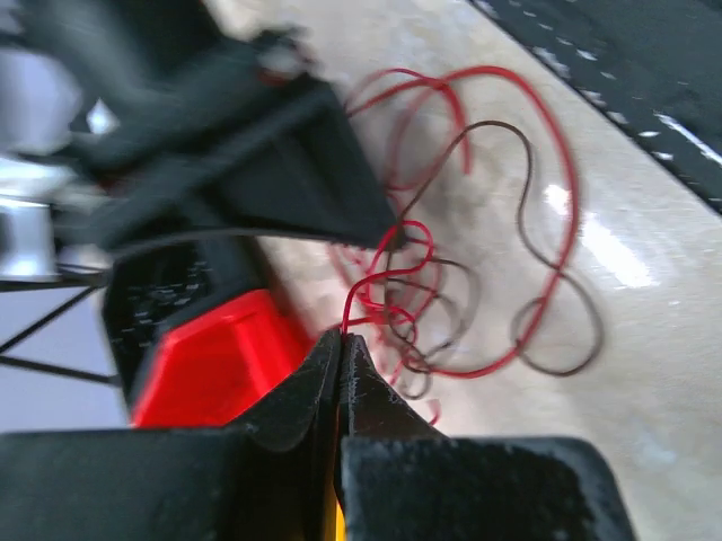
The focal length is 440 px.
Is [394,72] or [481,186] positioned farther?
[394,72]

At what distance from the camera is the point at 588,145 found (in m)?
0.168

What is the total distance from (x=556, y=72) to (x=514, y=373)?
12.7cm

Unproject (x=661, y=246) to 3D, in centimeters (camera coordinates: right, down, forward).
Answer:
(10.3, -1.0, 15.3)

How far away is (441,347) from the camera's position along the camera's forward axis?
22.4cm

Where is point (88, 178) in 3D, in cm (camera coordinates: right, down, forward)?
(-9.2, -3.1, 14.3)

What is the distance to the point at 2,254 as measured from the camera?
173 millimetres

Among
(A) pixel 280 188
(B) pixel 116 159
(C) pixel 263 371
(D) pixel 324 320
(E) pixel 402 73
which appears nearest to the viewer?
(B) pixel 116 159

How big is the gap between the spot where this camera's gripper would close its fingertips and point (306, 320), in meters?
0.163

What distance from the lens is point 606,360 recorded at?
16.8cm

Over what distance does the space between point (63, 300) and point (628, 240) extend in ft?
2.262

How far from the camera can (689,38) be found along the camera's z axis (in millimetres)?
141

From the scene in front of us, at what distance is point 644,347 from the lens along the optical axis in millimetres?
159

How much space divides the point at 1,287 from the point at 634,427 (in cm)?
65.7

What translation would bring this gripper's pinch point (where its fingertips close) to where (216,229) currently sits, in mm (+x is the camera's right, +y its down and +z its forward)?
(-46, -40, 9)

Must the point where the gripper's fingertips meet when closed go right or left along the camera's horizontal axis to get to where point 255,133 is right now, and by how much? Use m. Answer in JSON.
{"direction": "left", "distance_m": 0.029}

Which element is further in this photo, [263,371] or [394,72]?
[263,371]

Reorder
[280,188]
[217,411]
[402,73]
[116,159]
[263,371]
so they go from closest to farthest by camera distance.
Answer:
[116,159] → [280,188] → [402,73] → [263,371] → [217,411]

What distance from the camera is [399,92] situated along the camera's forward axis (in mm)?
234

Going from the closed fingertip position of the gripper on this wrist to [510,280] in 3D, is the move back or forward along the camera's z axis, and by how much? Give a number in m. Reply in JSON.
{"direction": "forward", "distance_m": 0.047}

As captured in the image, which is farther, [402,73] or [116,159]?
[402,73]

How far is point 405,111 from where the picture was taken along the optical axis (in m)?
0.232

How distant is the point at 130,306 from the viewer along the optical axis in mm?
396

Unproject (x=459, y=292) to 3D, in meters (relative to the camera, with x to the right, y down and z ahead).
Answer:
(0.045, 0.009, 0.215)

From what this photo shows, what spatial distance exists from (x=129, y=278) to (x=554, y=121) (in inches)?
13.90

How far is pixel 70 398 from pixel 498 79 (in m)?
0.767

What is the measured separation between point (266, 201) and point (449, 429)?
14.6 centimetres
